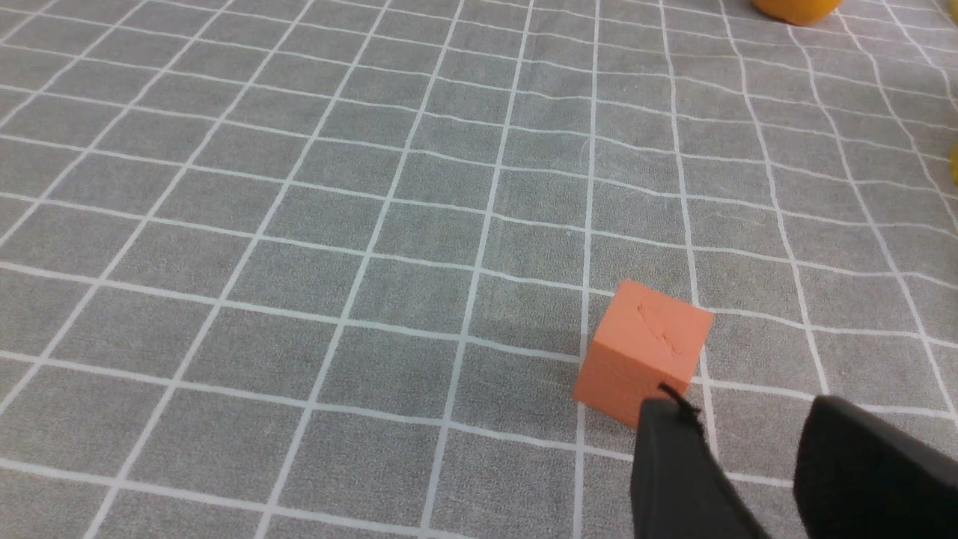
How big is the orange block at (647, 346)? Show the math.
Physical span ≈ 4.7 cm
Edges: (616, 418), (669, 297)
Apparent span = √((669 − 616)² + (418 − 297)²) = 132 px
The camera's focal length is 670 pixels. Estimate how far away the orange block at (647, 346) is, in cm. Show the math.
Distance = focal length × physical span ÷ apparent span = 670 × 4.7 ÷ 132 = 23.9 cm
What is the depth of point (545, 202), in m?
0.327
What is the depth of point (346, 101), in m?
0.365
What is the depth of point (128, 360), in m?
0.233
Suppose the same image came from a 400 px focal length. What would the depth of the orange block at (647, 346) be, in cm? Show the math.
Distance = focal length × physical span ÷ apparent span = 400 × 4.7 ÷ 132 = 14.2 cm
